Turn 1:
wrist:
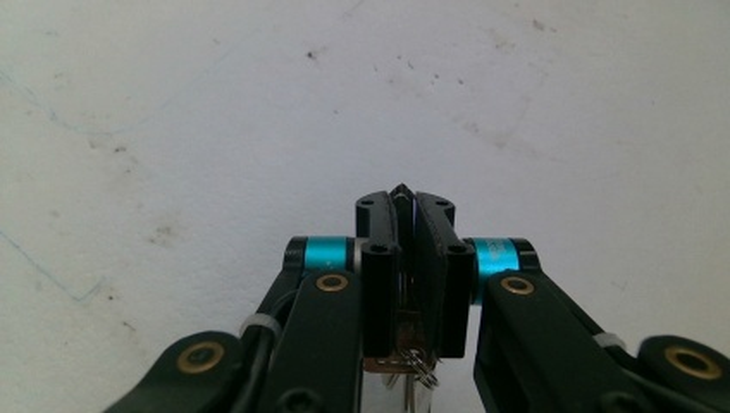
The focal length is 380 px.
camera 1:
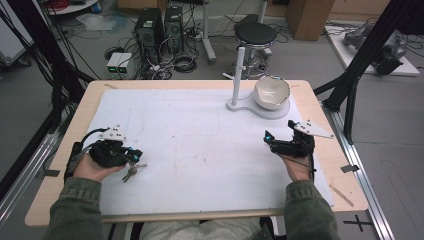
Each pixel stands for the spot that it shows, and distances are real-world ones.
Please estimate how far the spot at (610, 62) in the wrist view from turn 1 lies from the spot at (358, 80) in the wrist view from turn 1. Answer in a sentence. The real-world distance between the spot at (610, 62) in the wrist view from turn 1 and the spot at (358, 80) in the wrist view from turn 1 is approximately 155 millimetres.
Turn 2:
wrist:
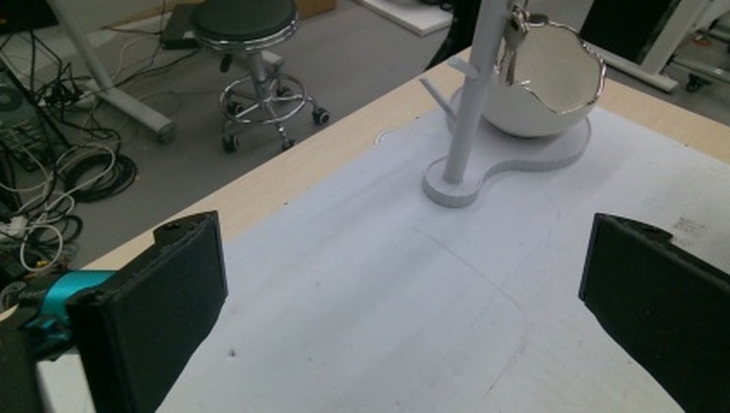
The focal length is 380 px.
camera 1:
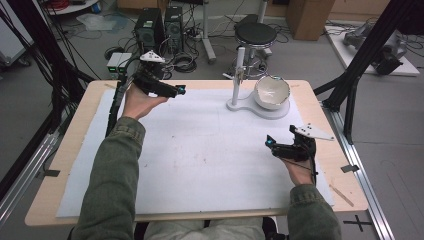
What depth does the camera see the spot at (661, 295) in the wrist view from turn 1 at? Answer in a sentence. Measured from the camera, the spot at (661, 295) in the wrist view from turn 1 is 170 millimetres away.
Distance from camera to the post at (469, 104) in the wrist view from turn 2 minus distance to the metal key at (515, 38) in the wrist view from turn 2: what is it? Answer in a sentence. Compared with the metal key at (515, 38) in the wrist view from turn 2, the post at (469, 104) in the wrist view from turn 2 is farther from the lens by 53 millimetres.
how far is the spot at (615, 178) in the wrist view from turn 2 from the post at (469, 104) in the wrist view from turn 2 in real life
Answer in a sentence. Going straight from the post at (469, 104) in the wrist view from turn 2 to the spot at (615, 178) in the wrist view from turn 2 covers 220 millimetres.
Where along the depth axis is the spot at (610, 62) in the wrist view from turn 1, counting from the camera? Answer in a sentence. By my estimate, the spot at (610, 62) in the wrist view from turn 1 is 227 millimetres from the camera.
